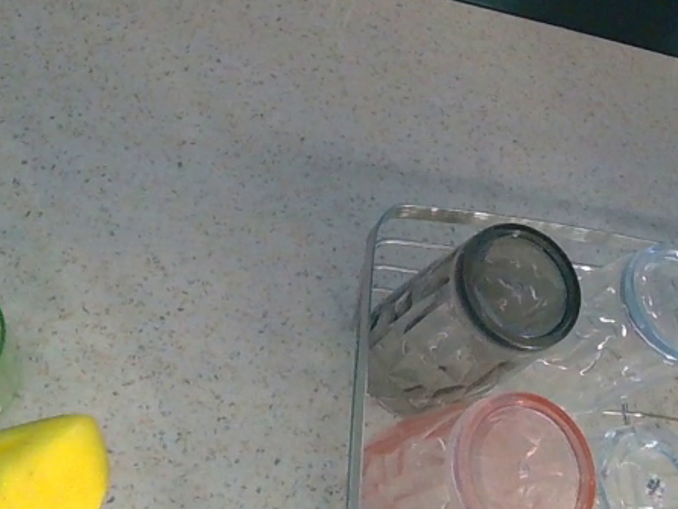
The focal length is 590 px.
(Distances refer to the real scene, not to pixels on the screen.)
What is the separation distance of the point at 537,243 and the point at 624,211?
298 mm

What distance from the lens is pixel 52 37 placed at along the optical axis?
0.457 m

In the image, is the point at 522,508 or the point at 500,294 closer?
the point at 522,508

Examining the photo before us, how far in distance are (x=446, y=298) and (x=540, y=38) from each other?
0.437 metres

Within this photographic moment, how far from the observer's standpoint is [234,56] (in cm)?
48.8

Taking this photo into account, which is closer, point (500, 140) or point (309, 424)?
point (309, 424)

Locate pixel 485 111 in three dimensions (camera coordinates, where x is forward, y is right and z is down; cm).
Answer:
(52.7, 13.4, -13.0)

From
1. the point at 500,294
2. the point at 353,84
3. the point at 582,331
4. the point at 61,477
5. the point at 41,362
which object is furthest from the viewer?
the point at 353,84

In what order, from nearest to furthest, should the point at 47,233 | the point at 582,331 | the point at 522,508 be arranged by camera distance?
the point at 522,508
the point at 582,331
the point at 47,233

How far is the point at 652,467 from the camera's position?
0.291 metres

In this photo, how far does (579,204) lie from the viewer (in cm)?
50.5

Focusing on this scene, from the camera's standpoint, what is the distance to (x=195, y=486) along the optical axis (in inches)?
13.74

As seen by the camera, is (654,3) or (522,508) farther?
(654,3)

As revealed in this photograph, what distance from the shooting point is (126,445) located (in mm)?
351

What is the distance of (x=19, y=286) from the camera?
376 millimetres

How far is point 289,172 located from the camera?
0.453 m

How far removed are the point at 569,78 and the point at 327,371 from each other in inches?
15.44

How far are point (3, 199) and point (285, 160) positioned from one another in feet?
0.617

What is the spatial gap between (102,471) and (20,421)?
0.941 feet

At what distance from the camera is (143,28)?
480 millimetres

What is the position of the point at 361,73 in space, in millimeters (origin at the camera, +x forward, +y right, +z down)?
(512, 20, -158)

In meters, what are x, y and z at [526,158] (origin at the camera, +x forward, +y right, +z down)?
(0.514, 0.168, -0.085)

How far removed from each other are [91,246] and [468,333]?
10.24 inches
